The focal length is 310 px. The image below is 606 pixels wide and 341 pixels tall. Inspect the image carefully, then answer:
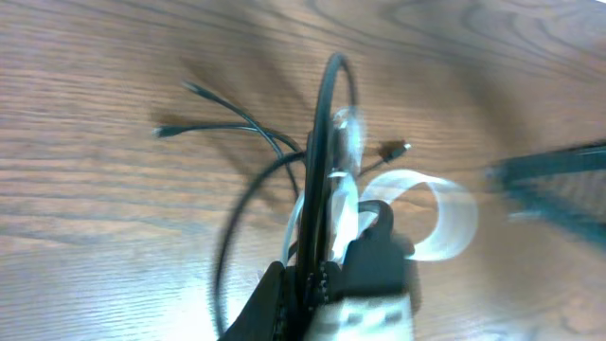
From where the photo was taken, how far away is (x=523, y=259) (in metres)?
0.439

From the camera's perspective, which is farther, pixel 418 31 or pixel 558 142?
pixel 558 142

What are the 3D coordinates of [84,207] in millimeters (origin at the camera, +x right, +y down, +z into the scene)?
(-180, 30, 249)

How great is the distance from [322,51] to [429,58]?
15.5 cm

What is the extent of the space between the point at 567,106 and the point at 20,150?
2.345 feet

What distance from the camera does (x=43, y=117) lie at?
0.796 ft

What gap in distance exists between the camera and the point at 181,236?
0.275 meters

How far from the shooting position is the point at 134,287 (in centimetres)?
25.8

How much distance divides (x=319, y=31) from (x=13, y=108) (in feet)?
0.933

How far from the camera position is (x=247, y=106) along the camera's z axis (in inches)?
12.01

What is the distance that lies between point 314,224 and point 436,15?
16.48 inches

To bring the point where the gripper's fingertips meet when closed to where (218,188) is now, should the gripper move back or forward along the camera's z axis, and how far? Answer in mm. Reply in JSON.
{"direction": "forward", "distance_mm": 194}

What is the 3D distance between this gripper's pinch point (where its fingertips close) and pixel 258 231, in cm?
21.1

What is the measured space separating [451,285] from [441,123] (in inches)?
8.14

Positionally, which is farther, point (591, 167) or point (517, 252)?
point (517, 252)

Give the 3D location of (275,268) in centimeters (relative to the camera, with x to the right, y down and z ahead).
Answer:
(-0.9, 2.7, 8.6)

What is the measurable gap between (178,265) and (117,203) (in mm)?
74

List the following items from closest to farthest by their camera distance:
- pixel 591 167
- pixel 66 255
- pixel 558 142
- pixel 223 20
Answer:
pixel 591 167
pixel 66 255
pixel 223 20
pixel 558 142

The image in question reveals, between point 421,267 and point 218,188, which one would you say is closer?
point 218,188

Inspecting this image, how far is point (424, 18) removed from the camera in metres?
0.401

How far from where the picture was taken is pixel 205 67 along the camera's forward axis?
11.52 inches

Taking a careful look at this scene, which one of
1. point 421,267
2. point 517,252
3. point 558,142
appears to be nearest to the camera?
point 421,267

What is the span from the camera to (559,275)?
466mm

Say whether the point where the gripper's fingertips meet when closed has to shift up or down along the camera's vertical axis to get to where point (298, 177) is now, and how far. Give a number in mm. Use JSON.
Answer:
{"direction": "up", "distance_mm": 27}

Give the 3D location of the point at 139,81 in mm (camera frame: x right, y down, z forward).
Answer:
(-147, -79, 270)

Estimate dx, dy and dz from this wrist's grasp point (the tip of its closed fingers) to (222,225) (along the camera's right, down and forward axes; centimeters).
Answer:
(-7.6, 1.8, 19.3)

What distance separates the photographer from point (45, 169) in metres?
0.241
